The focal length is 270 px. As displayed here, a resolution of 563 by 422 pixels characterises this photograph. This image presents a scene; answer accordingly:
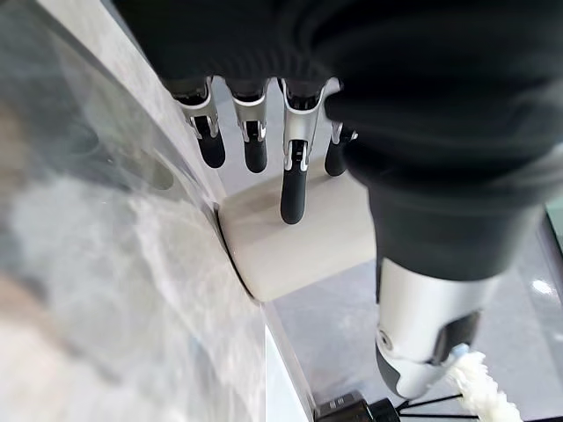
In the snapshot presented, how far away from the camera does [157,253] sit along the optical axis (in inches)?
3.34

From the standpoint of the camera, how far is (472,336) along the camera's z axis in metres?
0.08

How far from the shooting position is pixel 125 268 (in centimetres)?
6.6

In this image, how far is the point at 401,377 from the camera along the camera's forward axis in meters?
0.09

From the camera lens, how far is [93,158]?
0.07 m

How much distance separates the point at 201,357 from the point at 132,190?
0.186 ft

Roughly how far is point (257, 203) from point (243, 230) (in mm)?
20

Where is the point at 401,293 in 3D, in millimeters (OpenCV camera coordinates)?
(32, 18, 76)

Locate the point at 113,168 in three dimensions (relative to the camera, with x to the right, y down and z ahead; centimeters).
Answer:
(-5.0, -1.7, 8.0)

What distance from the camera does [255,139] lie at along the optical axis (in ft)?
0.50

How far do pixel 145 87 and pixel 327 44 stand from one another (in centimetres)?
14.5

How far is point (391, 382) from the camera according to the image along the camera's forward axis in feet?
0.33

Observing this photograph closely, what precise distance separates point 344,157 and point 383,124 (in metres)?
0.02

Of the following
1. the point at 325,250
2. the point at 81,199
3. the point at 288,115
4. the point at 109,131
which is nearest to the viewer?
the point at 81,199

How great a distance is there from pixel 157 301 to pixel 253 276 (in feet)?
0.33

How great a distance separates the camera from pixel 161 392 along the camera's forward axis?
62 mm

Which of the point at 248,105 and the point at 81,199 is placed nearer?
the point at 81,199

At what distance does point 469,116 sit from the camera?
4.4 centimetres

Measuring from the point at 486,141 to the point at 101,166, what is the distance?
0.09 metres

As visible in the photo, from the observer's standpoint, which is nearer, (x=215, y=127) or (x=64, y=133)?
(x=64, y=133)

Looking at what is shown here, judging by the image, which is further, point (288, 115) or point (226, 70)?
point (288, 115)

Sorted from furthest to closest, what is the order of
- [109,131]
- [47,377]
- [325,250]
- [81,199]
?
[325,250]
[109,131]
[81,199]
[47,377]

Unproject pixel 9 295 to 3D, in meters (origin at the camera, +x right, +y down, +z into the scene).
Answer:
(-0.038, 0.009, 0.037)
